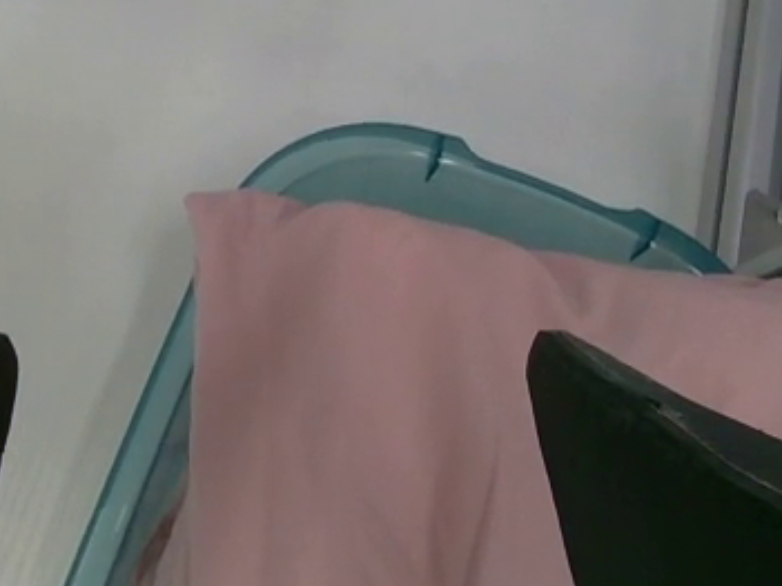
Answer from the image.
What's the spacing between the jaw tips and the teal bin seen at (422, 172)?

23.9 cm

